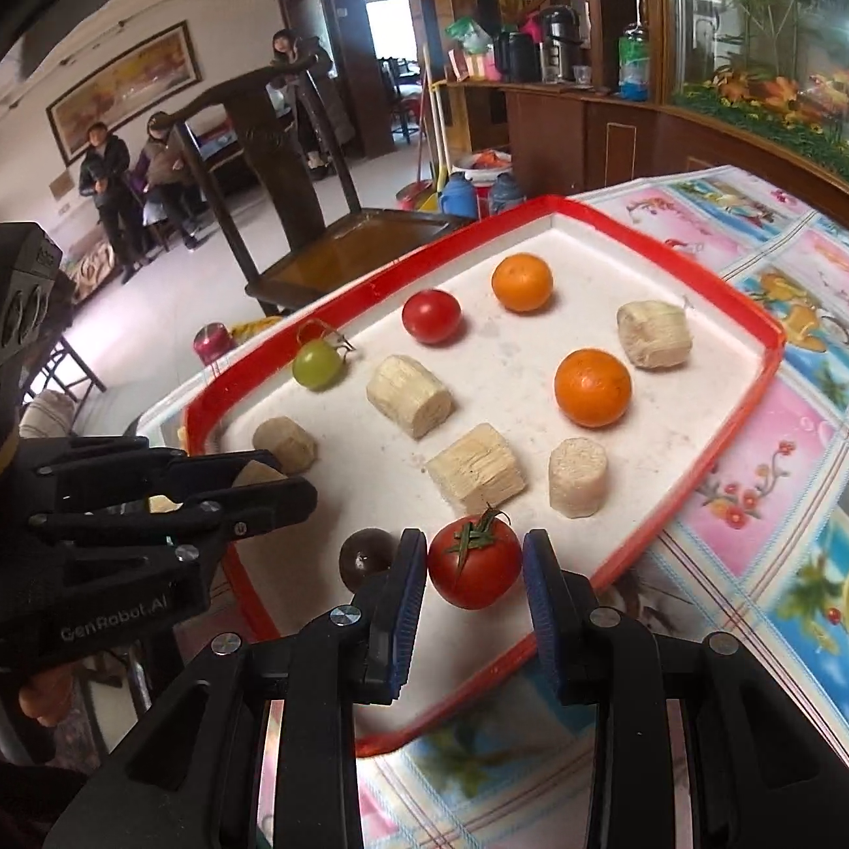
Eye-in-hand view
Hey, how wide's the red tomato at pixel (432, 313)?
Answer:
about 0.030 metres
